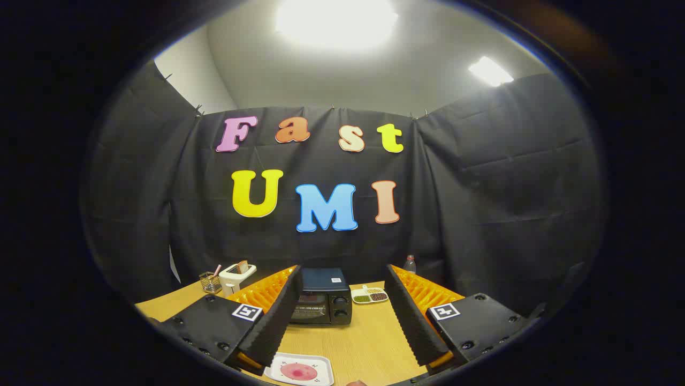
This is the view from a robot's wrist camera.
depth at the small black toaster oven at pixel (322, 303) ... 41.3 cm
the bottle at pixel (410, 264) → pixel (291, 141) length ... 106.0 cm
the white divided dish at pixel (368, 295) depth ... 66.3 cm
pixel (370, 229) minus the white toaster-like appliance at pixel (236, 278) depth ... 51.4 cm
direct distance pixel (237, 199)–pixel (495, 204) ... 143.6 cm
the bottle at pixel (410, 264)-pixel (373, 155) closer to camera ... the bottle at pixel (410, 264)
